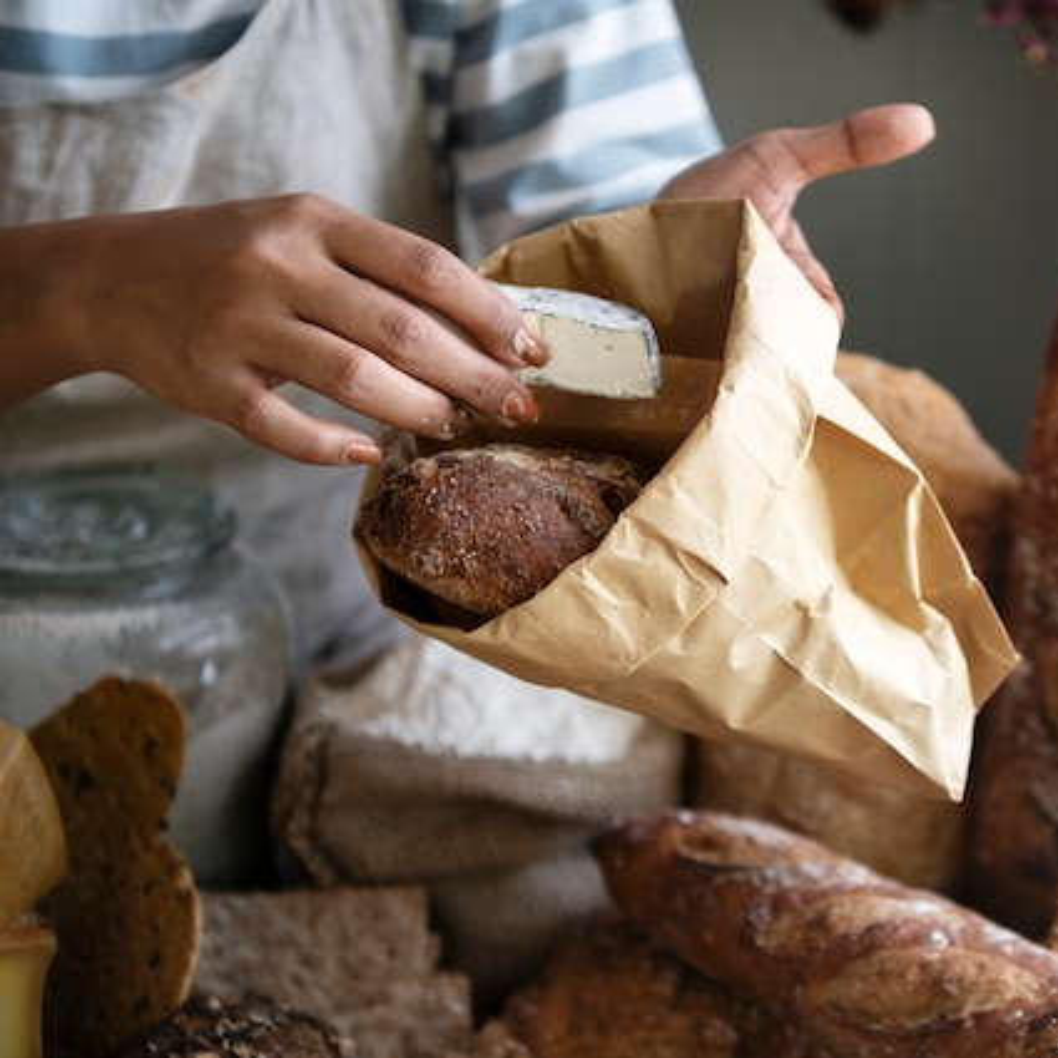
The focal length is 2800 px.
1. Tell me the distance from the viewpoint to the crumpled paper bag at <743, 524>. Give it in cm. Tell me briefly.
Estimated at 119 centimetres.
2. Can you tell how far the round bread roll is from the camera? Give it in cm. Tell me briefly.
Its depth is about 120 centimetres.
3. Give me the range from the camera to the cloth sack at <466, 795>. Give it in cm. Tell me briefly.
Roughly 158 centimetres from the viewpoint.
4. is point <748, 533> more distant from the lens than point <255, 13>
nope
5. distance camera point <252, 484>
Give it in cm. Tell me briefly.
Its depth is about 174 centimetres.
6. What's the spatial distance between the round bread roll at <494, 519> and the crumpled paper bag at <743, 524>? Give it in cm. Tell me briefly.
Somewhere around 11 centimetres.
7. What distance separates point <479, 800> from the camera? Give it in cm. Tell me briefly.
Maybe 159 centimetres.
